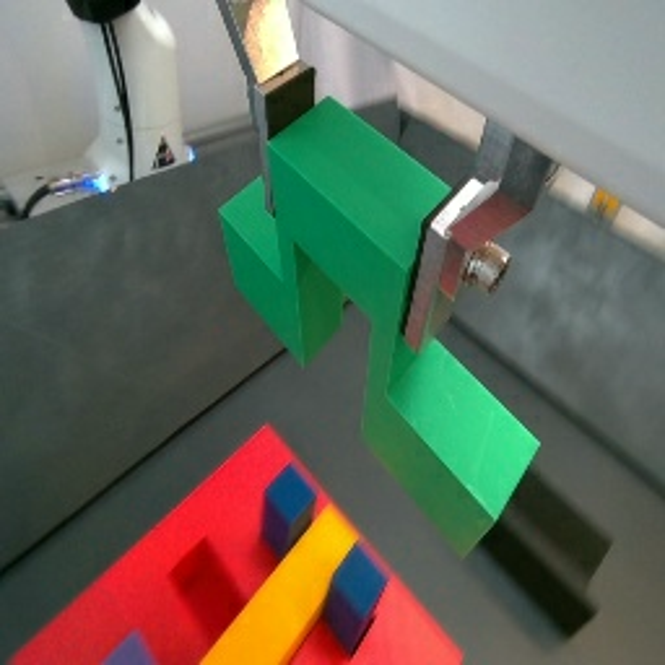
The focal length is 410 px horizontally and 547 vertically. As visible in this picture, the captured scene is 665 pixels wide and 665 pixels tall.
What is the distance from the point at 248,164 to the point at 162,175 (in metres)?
0.11

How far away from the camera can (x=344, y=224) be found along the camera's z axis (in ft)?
0.41

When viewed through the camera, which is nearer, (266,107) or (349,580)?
(266,107)

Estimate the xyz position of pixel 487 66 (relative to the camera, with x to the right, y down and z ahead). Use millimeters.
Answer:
(26, -33, 65)

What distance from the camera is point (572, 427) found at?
0.55 metres

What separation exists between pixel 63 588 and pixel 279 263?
32.4 centimetres

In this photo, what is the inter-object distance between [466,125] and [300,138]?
2.270 ft

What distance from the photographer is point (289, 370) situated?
536 millimetres

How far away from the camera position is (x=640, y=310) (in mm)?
543

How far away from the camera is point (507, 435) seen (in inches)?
5.95

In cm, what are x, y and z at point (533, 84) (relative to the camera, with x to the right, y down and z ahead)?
(3.2, -2.9, 6.2)

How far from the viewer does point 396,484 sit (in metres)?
0.46

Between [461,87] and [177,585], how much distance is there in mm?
363

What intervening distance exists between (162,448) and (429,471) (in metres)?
0.36

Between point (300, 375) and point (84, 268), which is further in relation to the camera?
point (300, 375)

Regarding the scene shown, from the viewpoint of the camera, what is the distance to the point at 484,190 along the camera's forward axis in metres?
0.10

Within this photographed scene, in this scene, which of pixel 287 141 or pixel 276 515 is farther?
pixel 276 515

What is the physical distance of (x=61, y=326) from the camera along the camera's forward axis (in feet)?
1.25

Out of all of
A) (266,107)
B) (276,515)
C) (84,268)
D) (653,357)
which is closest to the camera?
(266,107)

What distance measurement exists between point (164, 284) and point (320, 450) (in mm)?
224

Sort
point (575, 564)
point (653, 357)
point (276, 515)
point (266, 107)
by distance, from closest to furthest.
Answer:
1. point (266, 107)
2. point (276, 515)
3. point (575, 564)
4. point (653, 357)

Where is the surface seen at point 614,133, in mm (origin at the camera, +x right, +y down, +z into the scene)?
(41, -21, 57)

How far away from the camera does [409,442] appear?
0.16 m
